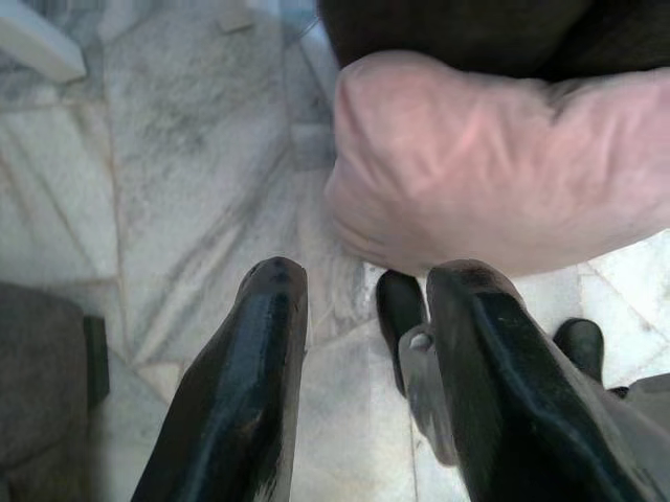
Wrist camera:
Between the point at (x=139, y=290) and the pillow at (x=503, y=158), the more distant from the lens is the point at (x=139, y=290).
For the point at (x=137, y=388) versus the point at (x=512, y=198), the deeper object is the point at (x=137, y=388).
The point at (x=135, y=284) has a depth from the camera of 0.662 metres.
The vector from the point at (x=267, y=243) to the pillow at (x=503, y=158) has a length of 0.394 metres.
From the lens, the point at (x=255, y=317) is about 0.070 metres away.
